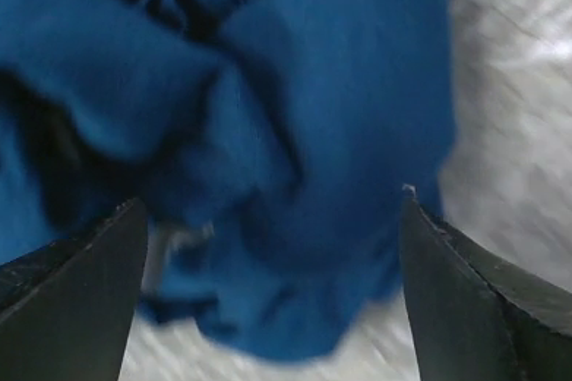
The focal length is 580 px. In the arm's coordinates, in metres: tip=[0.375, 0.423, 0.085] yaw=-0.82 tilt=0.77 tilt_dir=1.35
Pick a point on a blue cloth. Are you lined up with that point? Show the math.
Blue cloth: pixel (236, 49)
Where the gripper would land if it went straight down: (281, 206)
Gap right in the image ≈ -0.015 m
Gap up in the image ≈ 0.041 m
Image right, in the arm's axes = (cos(yaw), sin(yaw)) = (cos(-0.82), sin(-0.82)) = (0.682, -0.731)
Image up, in the arm's axes = (-sin(yaw), cos(yaw)) = (0.731, 0.682)
Move = gap right * image right + gap up * image up = -0.015 * (0.682, -0.731) + 0.041 * (0.731, 0.682) = (0.020, 0.039) m
Goal = tip + move = (0.375, 0.423) + (0.020, 0.039) = (0.395, 0.462) m
Length of the move = sqrt(0.020^2 + 0.039^2) = 0.044 m
Lined up (within 0.02 m)? 0.044 >= 0.02, so no
